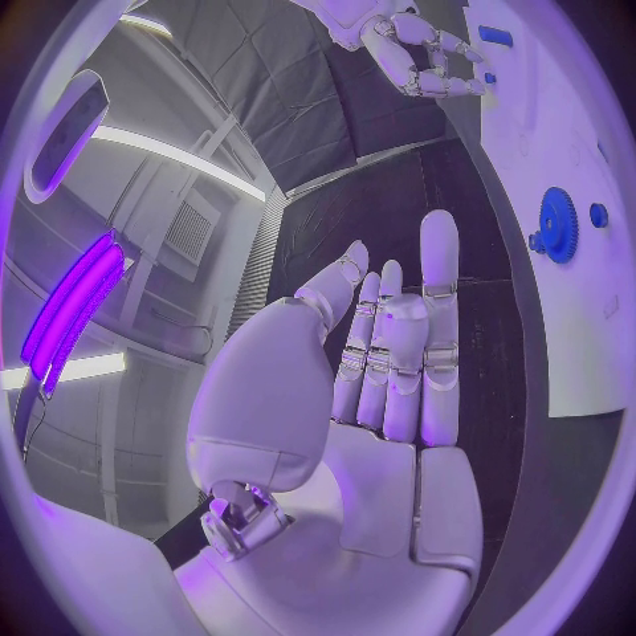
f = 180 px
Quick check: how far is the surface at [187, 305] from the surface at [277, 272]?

I get 113.5cm.

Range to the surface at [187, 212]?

About 142.5cm from the camera.

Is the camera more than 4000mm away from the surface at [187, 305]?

no

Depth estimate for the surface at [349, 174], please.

112.7cm from the camera.

